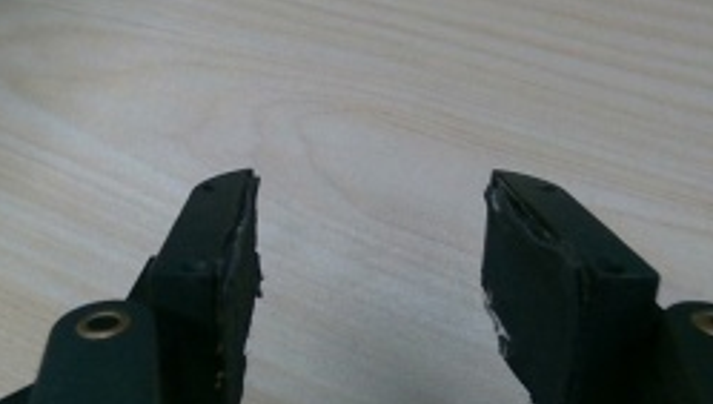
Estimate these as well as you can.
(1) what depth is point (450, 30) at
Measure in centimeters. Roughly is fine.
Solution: 19 cm.
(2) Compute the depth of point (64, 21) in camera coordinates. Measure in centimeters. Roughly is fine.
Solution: 19 cm.
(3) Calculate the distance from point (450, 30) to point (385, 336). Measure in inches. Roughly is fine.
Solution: 4 in.
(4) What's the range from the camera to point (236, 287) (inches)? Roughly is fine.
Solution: 3 in.
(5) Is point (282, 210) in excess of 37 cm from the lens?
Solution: No.
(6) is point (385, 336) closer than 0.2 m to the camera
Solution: Yes.
